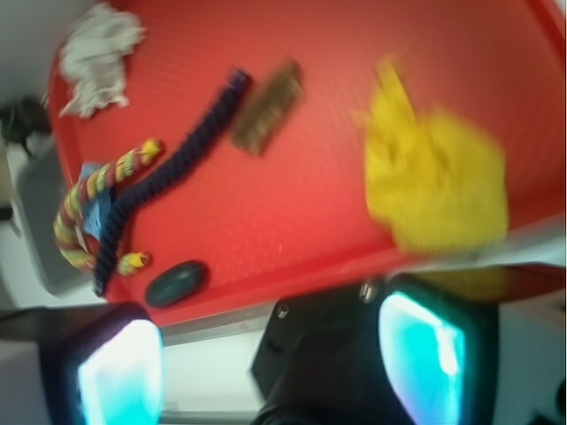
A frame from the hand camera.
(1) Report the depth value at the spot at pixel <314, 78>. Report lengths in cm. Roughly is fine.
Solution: Approximately 18 cm.
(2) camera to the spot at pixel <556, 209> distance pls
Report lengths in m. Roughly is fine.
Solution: Estimated at 0.13 m.
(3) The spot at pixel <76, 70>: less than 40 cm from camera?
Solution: Yes.
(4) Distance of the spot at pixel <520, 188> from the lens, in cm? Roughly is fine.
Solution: The depth is 14 cm.
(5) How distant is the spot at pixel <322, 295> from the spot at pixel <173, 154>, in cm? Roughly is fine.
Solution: 14 cm or so.
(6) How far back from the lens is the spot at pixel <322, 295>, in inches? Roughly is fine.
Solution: 7 in or so.
